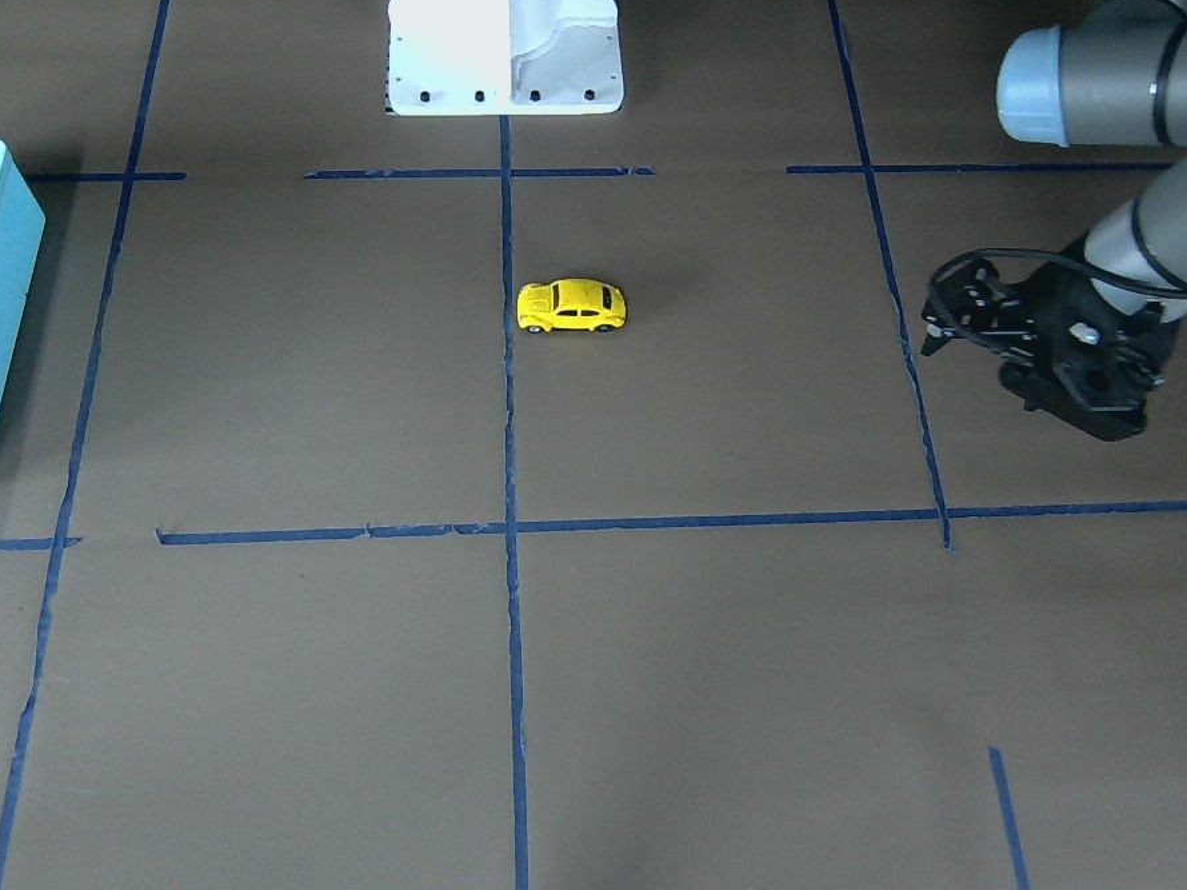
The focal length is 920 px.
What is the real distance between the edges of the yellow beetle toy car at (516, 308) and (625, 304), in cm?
10.8
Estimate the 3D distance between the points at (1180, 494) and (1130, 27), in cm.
50.0
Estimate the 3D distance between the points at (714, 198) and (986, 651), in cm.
52.5
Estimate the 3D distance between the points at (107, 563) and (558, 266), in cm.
50.5
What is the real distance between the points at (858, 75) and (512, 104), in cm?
40.5
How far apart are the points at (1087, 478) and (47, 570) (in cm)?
95.7
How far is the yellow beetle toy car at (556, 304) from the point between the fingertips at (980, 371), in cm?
38.5
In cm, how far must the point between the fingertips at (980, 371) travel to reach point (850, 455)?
17.7
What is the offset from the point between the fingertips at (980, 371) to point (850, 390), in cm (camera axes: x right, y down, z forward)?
-5.0, 1.0, 17.9
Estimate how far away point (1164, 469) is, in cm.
88.5
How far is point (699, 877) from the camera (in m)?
0.724
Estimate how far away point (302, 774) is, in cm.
74.6
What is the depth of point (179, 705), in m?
0.759
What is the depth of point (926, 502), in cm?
86.2
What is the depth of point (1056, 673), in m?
0.802
